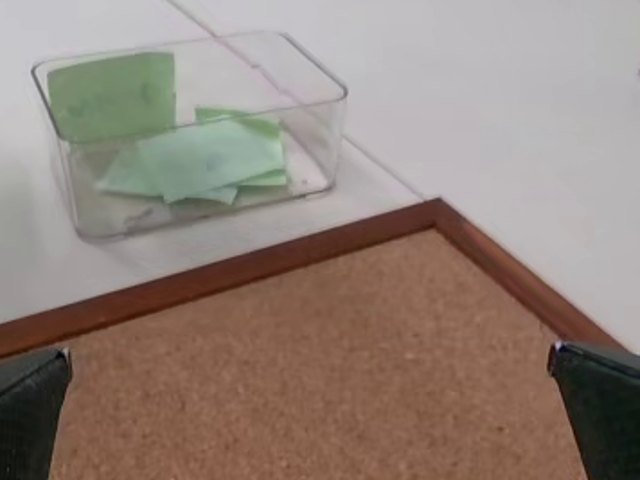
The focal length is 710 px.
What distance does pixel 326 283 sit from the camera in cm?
32.0

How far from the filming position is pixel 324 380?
26.9cm

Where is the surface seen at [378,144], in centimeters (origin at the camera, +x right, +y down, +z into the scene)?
(3.4, -5.7, 44.1)

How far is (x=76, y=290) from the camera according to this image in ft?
0.99

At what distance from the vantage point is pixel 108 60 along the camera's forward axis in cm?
40.1

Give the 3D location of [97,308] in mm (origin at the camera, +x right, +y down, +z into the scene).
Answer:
(-94, 29, 290)

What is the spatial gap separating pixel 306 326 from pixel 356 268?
0.05 m

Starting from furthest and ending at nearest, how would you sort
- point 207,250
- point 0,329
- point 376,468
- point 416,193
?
point 416,193 > point 207,250 > point 0,329 > point 376,468

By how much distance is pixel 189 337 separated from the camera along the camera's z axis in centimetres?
28.1

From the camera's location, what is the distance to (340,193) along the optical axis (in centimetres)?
39.0

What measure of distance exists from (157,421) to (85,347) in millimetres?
50

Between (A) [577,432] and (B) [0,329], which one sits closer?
(A) [577,432]

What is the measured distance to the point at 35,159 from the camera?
386 mm

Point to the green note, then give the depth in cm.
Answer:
(114,94), 40.4 cm

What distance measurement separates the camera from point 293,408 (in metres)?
0.26

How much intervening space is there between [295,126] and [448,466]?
21.8 cm

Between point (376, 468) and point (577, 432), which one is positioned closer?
point (577, 432)
